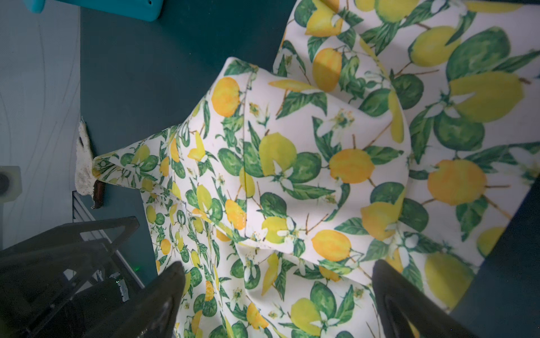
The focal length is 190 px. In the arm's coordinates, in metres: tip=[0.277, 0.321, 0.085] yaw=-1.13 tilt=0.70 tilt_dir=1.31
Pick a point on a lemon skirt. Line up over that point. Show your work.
Lemon skirt: pixel (338, 162)
Spot straight below the gripper: (293, 252)
Offset right in the picture ≈ 0.024 m
Offset up in the picture ≈ 0.052 m
Picture right, in the arm's axes = (cos(yaw), sin(yaw)) = (cos(-1.13), sin(-1.13)) = (0.427, -0.904)
Picture up, in the arm's axes = (-sin(yaw), cos(yaw)) = (0.904, 0.427)
Move = offset right × picture right + offset up × picture up = 0.024 × (0.427, -0.904) + 0.052 × (0.904, 0.427) = (0.057, 0.001) m
Goal = tip + move = (0.277, 0.321) + (0.057, 0.001) = (0.334, 0.322) m
Distance to move = √(0.057² + 0.001²) = 0.057 m
Lined up to begin with (within 0.02 m)? 0.057 ≥ 0.02, so no
